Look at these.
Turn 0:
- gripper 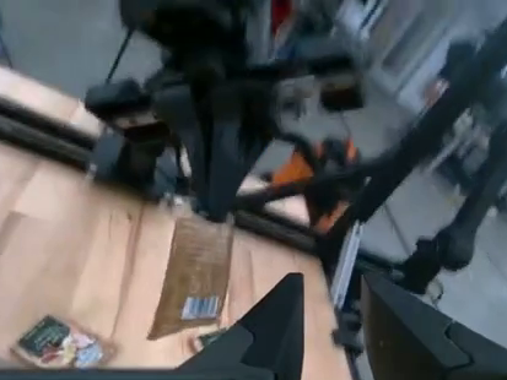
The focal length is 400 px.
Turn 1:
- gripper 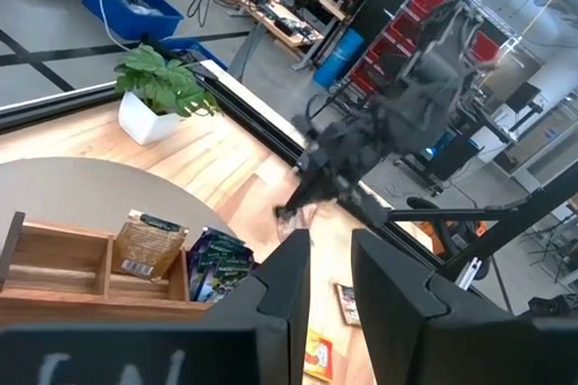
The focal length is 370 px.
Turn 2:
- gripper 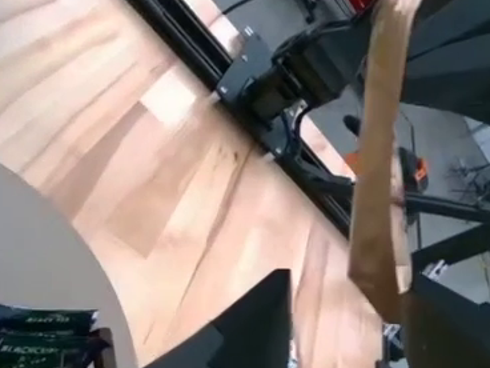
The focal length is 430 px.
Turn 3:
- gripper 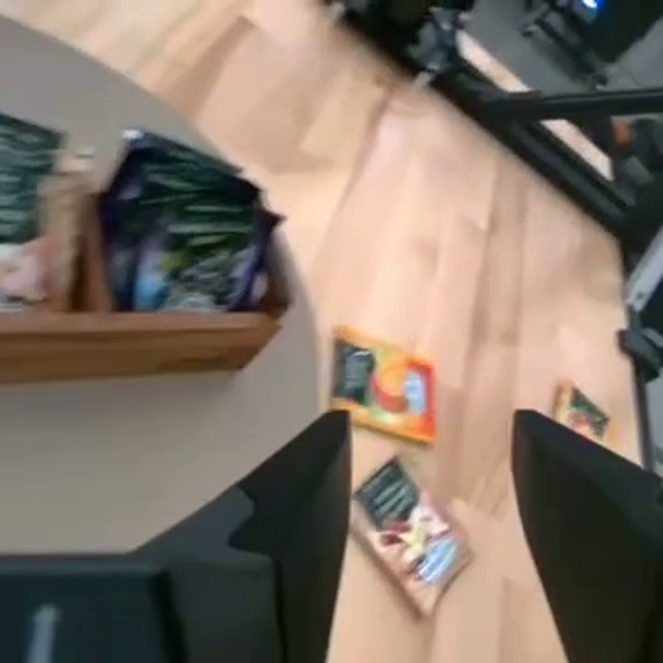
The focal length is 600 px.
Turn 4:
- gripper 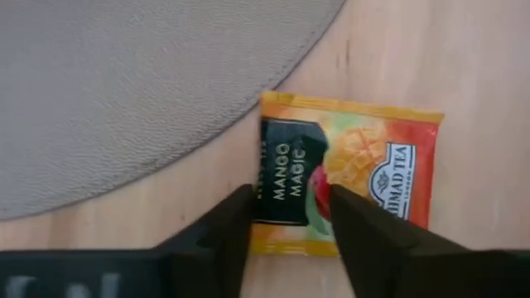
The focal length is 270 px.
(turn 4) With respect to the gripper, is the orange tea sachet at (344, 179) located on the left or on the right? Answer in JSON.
{"answer": "right"}

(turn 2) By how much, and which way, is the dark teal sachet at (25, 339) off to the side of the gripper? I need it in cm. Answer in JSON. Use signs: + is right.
{"right_cm": -14.8}

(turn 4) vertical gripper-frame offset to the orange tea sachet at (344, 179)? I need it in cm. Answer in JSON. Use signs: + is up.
{"up_cm": 1.4}

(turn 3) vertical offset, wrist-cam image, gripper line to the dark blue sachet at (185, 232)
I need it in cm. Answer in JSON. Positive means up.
{"up_cm": 0.8}

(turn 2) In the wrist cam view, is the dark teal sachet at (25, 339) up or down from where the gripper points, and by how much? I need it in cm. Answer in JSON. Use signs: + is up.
{"up_cm": -7.3}

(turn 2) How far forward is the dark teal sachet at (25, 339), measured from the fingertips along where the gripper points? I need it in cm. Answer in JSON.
{"answer_cm": 7.9}

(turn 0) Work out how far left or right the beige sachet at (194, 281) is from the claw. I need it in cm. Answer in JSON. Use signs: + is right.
{"right_cm": -6.6}

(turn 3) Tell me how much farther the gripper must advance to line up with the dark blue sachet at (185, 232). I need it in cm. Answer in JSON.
{"answer_cm": 17.2}

